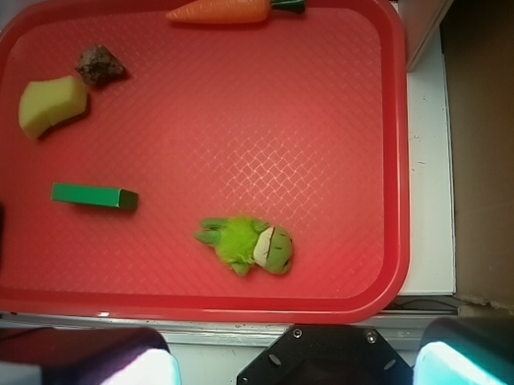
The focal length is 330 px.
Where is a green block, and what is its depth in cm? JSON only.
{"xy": [93, 196], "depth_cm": 25.9}
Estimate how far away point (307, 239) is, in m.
0.28
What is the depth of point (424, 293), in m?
0.28
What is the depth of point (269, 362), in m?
0.25
